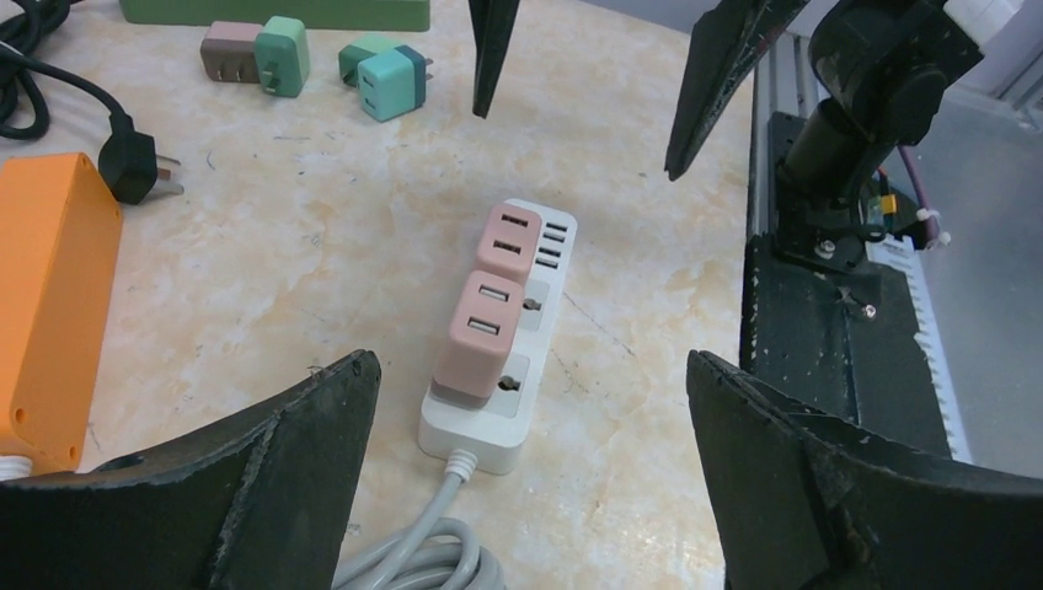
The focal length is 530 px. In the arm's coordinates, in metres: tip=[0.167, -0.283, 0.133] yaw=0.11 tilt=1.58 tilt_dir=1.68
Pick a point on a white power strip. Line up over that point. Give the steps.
White power strip: at (487, 430)
Going straight down, the gripper lands at: (500, 510)
Gap right in the image ≈ -0.009 m
Gap up in the image ≈ 0.022 m
Image right, in the arm's axes = (cos(yaw), sin(yaw)) = (cos(0.11), sin(0.11)) = (0.994, 0.110)
Image up, in the arm's axes = (-sin(yaw), cos(yaw)) = (-0.110, 0.994)
Move = gap right × image right + gap up × image up = -0.009 × (0.994, 0.110) + 0.022 × (-0.110, 0.994) = (-0.011, 0.021) m
Target = tip + move = (0.167, -0.283) + (-0.011, 0.021) = (0.156, -0.262) m
Length of the move = √((-0.011)² + 0.021²) = 0.024 m
Lined up to begin with (within 0.02 m)? 0.024 ≥ 0.02, so no
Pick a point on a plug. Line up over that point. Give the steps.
Plug: at (139, 178)
Going straight down, the gripper lands at: (500, 510)
Gap right in the image ≈ -0.214 m
Gap up in the image ≈ 0.159 m
Image right, in the arm's axes = (cos(yaw), sin(yaw)) = (cos(0.11), sin(0.11)) = (0.994, 0.110)
Image up, in the arm's axes = (-sin(yaw), cos(yaw)) = (-0.110, 0.994)
Move = gap right × image right + gap up × image up = -0.214 × (0.994, 0.110) + 0.159 × (-0.110, 0.994) = (-0.230, 0.135) m
Target = tip + move = (0.167, -0.283) + (-0.230, 0.135) = (-0.063, -0.148) m
Length of the move = √((-0.230)² + 0.135²) = 0.267 m
Lined up to begin with (within 0.02 m)? 0.267 ≥ 0.02, so no
